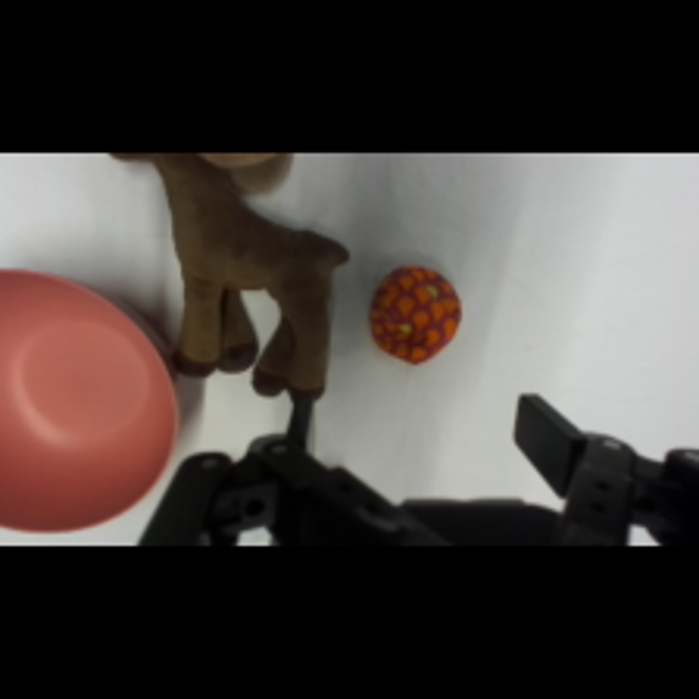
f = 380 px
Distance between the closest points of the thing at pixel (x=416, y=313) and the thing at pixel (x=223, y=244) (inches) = 1.0
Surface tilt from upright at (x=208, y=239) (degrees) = 83
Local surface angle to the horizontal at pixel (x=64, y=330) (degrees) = 7
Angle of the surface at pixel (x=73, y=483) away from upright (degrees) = 32
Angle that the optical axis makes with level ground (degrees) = 76
